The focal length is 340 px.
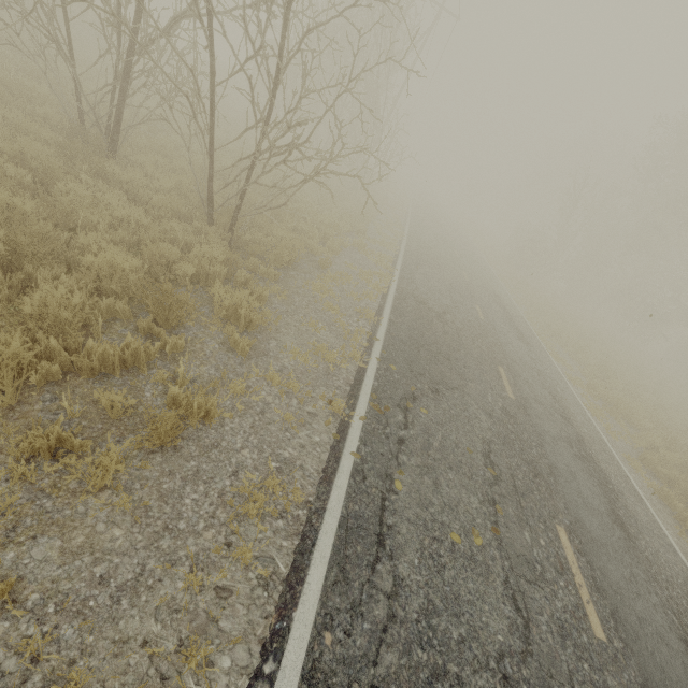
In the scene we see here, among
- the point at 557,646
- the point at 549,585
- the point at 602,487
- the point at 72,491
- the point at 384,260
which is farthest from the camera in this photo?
the point at 384,260

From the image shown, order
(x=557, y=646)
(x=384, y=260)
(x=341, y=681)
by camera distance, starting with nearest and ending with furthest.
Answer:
(x=341, y=681) < (x=557, y=646) < (x=384, y=260)

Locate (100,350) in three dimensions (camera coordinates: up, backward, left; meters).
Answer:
(-0.08, -3.87, 2.74)

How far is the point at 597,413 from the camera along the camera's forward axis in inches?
449

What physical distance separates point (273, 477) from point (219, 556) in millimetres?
992

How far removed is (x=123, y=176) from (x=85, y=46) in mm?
14367

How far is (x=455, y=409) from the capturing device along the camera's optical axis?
679cm

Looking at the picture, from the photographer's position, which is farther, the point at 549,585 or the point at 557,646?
the point at 549,585

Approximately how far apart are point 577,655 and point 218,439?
4.72 meters

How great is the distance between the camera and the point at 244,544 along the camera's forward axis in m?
3.22

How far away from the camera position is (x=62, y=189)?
20.2ft

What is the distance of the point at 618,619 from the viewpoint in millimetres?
4547

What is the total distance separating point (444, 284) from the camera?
14.2m

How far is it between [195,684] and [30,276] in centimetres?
510

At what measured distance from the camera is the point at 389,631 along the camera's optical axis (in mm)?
3164

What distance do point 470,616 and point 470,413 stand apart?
12.5 ft

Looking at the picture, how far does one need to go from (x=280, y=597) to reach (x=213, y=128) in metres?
7.84

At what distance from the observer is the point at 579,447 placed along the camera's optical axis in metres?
8.27

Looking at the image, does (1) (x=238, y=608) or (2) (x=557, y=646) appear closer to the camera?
(1) (x=238, y=608)

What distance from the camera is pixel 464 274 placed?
58.7ft

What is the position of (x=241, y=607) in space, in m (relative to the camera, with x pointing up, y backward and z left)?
(-2.25, -2.93, 0.87)

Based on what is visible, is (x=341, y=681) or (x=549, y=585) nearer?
(x=341, y=681)
